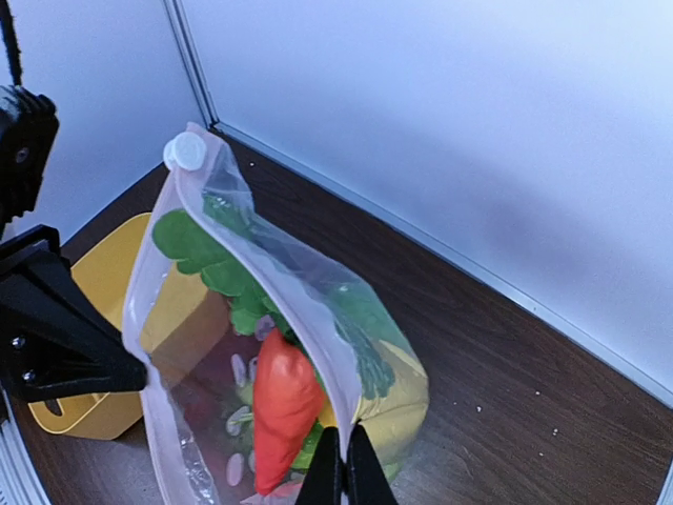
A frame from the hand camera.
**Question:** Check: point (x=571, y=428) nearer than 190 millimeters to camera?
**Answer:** nope

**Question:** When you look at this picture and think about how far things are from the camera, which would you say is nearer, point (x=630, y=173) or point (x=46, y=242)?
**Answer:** point (x=46, y=242)

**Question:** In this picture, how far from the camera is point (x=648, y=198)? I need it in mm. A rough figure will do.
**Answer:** about 272 millimeters

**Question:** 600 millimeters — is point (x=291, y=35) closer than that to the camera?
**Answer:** yep

